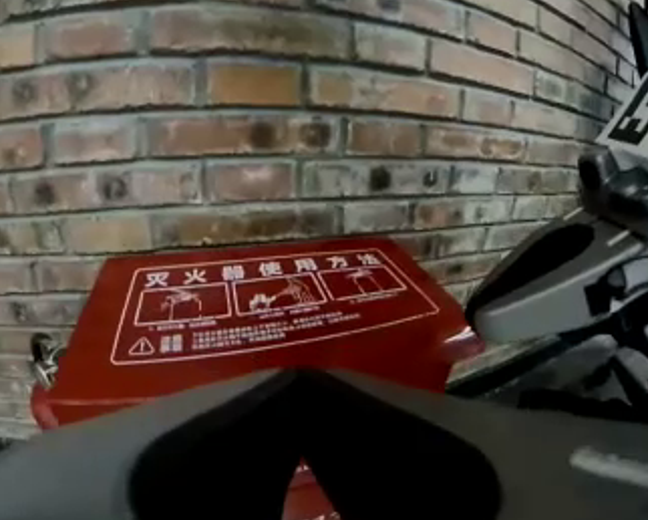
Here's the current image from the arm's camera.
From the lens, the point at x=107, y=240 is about 12.9 inches away.
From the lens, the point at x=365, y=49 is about 12.9 inches away.
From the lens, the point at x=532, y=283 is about 6.4 inches away.
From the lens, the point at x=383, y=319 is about 10.8 inches away.
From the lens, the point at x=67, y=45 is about 8.3 inches away.
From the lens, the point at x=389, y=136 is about 15.5 inches away.
